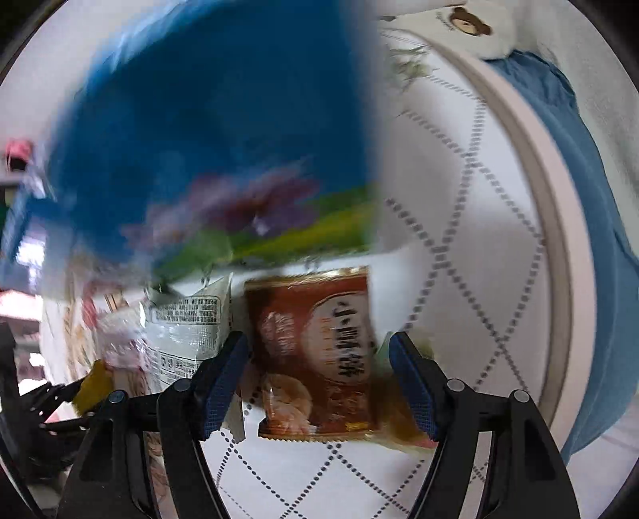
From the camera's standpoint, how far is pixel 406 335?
0.100 metres

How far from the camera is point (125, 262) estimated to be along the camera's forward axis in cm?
8.4

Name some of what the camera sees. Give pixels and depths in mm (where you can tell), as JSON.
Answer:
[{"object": "quilted counter", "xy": [459, 247], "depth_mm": 104}, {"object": "flat brown sachet", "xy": [319, 351], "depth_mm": 105}, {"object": "blue printed box", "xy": [207, 131]}]

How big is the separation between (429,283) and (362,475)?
11.0 centimetres

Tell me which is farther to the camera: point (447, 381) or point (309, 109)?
point (447, 381)

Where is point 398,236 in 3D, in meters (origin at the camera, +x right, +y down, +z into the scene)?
(0.038, -0.016, 0.111)

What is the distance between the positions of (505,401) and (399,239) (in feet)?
0.278

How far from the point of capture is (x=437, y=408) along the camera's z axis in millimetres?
63

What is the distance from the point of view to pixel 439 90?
12.0cm

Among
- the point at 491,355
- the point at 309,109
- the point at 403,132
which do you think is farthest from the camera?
the point at 403,132

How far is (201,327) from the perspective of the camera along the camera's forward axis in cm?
10.0

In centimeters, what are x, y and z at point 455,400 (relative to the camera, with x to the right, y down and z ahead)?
(4.5, 4.2, 6.3)

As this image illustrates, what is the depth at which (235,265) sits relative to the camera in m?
0.125

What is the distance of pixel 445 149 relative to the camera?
0.110 m

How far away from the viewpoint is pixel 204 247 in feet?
0.277

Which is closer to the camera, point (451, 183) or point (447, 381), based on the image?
point (447, 381)

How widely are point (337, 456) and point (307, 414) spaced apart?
0.037 meters

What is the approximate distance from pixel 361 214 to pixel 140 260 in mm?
91
